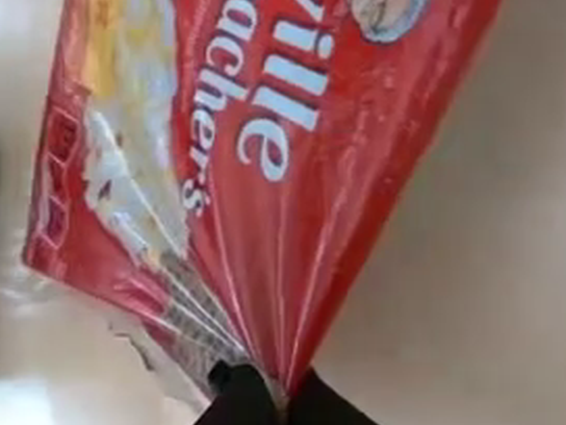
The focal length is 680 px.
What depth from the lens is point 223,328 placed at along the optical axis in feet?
0.35

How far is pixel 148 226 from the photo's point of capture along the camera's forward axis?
118 millimetres

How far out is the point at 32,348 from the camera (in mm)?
196

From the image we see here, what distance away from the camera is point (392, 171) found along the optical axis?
0.09 metres

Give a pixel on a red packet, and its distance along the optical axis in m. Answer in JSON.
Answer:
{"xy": [259, 126], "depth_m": 0.105}

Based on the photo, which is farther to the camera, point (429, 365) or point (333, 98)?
point (429, 365)

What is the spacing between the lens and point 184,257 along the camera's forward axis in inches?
4.46

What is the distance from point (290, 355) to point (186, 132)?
41mm

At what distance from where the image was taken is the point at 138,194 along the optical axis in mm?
120

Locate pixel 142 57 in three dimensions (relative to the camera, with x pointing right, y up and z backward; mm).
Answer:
(-25, 27, -119)

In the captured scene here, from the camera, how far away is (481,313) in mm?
120

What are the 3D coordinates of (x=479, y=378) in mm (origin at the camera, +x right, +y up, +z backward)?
(34, -29, -120)

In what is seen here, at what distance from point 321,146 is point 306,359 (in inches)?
1.22

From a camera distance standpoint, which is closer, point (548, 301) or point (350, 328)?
point (548, 301)

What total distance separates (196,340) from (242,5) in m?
0.05

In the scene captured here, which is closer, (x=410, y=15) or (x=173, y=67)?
(x=410, y=15)

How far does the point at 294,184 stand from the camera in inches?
3.97
